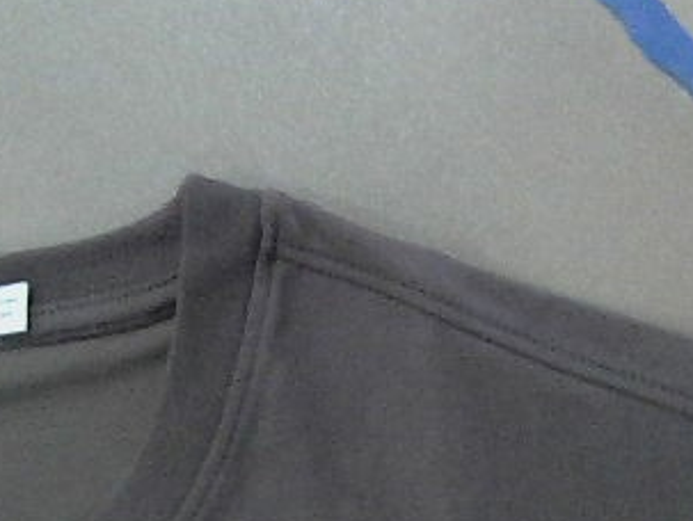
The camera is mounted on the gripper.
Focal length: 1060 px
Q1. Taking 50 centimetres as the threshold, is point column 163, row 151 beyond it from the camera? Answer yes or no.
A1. No.

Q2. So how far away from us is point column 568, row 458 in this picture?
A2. ~22.8 centimetres.

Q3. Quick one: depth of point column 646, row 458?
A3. ~22.5 centimetres.

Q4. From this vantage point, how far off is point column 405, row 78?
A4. ~25.2 centimetres.

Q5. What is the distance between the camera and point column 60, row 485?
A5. ~25.1 centimetres.

